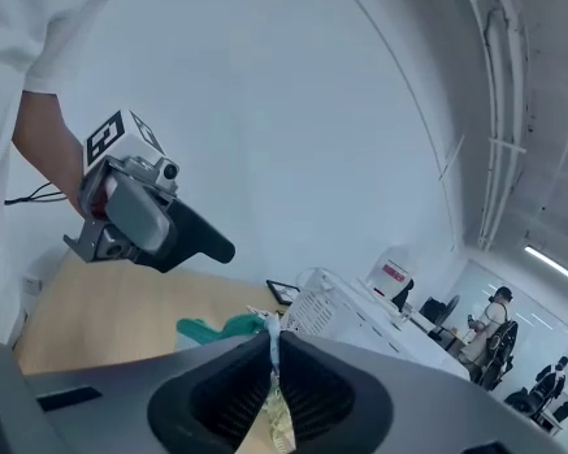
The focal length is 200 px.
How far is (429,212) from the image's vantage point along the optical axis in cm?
180.5

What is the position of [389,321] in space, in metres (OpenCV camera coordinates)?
(0.240, 0.212, 0.388)

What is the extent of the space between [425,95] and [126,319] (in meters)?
1.905

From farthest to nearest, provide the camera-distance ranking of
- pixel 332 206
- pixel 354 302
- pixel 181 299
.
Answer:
pixel 332 206, pixel 181 299, pixel 354 302

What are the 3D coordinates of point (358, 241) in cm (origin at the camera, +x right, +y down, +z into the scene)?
(51.5, 9.7, 131.7)

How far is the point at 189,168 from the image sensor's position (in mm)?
628

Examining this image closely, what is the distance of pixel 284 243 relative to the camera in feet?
3.253

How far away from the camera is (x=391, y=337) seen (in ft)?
1.047

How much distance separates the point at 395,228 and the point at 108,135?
1778mm

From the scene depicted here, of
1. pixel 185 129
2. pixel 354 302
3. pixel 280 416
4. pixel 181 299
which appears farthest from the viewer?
pixel 185 129

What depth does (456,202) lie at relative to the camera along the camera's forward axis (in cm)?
222.9

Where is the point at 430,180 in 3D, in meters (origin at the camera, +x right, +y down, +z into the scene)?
(1.339, -0.435, 1.547)

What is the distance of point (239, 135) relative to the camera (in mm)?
671

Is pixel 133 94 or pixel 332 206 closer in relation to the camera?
pixel 133 94

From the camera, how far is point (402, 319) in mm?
380

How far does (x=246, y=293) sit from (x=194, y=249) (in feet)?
1.771

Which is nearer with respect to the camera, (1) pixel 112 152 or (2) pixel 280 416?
(1) pixel 112 152

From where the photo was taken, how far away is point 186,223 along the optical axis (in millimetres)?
205

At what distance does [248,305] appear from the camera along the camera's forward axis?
640mm

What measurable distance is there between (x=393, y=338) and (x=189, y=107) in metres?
0.827

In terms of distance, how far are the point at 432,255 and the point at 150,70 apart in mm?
3379

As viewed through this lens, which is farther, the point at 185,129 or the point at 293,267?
the point at 293,267

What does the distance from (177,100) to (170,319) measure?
2.104ft
